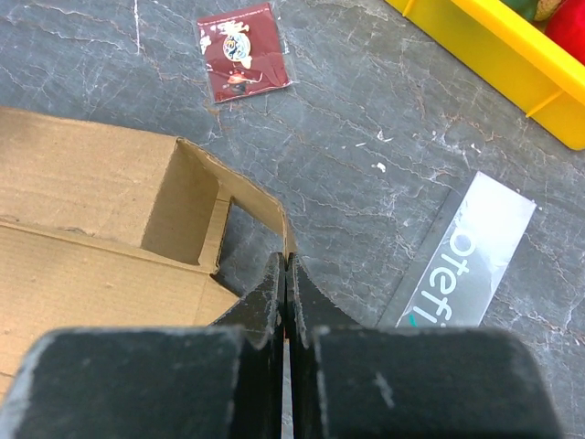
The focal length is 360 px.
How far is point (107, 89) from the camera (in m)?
0.275
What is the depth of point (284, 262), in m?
0.137
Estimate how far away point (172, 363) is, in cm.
3.2
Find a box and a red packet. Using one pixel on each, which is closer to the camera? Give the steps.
Box: at (498, 45), depth ~ 24.6 cm
Red packet: at (240, 41), depth ~ 27.6 cm
Compare the depths: 24.6 < 27.6
Closer: box
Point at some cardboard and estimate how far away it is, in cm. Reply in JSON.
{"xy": [114, 212], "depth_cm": 14.5}
